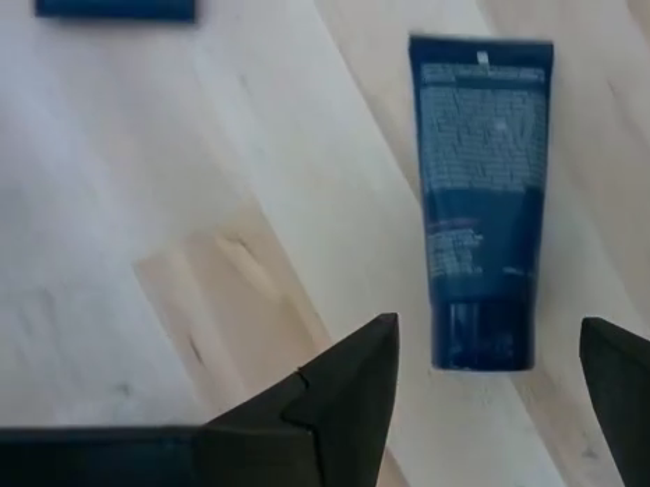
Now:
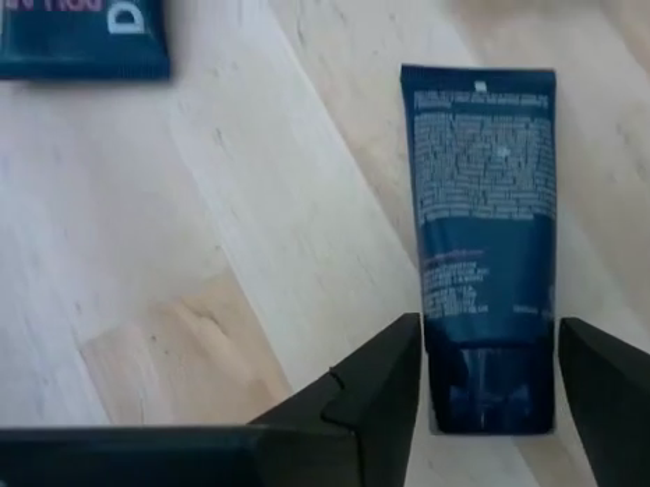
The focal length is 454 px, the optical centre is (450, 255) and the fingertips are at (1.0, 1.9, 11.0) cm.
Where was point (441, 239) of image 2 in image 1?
[444, 207]
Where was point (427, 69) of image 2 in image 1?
[434, 40]
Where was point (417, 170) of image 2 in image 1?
[424, 140]
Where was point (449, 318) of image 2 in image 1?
[450, 276]
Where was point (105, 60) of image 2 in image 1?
[134, 1]
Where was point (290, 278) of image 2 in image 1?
[310, 213]
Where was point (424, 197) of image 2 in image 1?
[429, 166]
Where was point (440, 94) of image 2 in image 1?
[445, 66]
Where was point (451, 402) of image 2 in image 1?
[450, 344]
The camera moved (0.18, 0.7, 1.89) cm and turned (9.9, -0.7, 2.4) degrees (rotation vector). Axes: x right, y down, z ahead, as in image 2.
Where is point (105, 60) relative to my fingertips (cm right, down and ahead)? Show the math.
Same point in image 1: (134, 1)
Lens distortion: small
Corrected for the turn = (134, 1) rotated by (-9.9, 0.7, -2.4) degrees = (157, 109)
Disparity in x = 157 − 105 = 52 px
Pixels from centre = 157 − 450 = -293 px
Depth = (focal length × move right − pixels from centre × move ahead) ÷ disparity = (454 × 0.18 − (-293) × 1.89) ÷ 52 = (81.72 − (-553.77)) ÷ 52 = 635.49 ÷ 52 = 12.2 cm
Right of the camera = (x − centre x) × depth ÷ focal length = (105 − 450) × 12.2 ÷ 454 = -9.3 cm
Down from the camera = (y − centre y) × depth ÷ focal length = (60 − 255) × 12.2 ÷ 454 = -5.2 cm
Offset = (right, down, depth) − fingertips = (-9.3, -5.2, 12.2) − (1.0, 1.9, 11.0) = (-10.3, -7.1, 1.2) cm
Between the fingers? no
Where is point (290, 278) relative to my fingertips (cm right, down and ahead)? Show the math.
Same point in image 1: (310, 213)
Lens distortion: small
Corrected for the turn = (310, 213) rotated by (-9.9, 0.7, -2.4) degrees = (316, 297)
Disparity in x = 316 − 290 = 26 px
Pixels from centre = 316 − 450 = -134 px
Depth = (focal length × move right − pixels from centre × move ahead) ÷ disparity = (454 × 0.18 − (-134) × 1.89) ÷ 26 = (81.72 − (-253.26)) ÷ 26 = 334.98 ÷ 26 = 12.9 cm
Right of the camera = (x − centre x) × depth ÷ focal length = (290 − 450) × 12.9 ÷ 454 = -4.5 cm
Down from the camera = (y − centre y) × depth ÷ focal length = (278 − 255) × 12.9 ÷ 454 = 0.7 cm
Offset = (right, down, depth) − fingertips = (-4.5, 0.7, 12.9) − (1.0, 1.9, 11.0) = (-5.5, -1.2, 1.9) cm
Between the fingers? no
